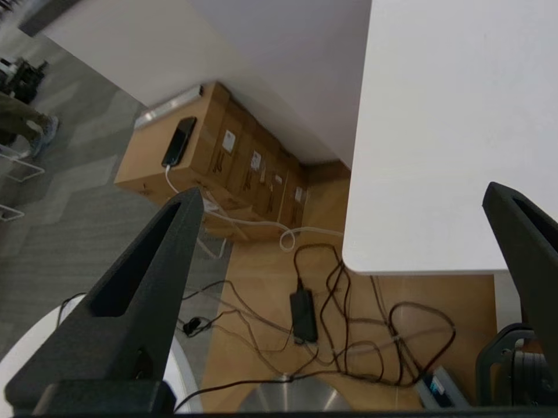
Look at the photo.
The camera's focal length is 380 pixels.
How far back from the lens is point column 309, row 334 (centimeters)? Close to 129.7 cm.
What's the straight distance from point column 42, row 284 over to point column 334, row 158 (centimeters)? Approximately 234.2 cm.
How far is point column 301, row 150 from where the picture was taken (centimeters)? About 147.9 cm.
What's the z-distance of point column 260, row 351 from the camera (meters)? 1.417 m from the camera.
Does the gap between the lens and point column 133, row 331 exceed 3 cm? Yep.
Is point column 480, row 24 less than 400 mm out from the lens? Nope.
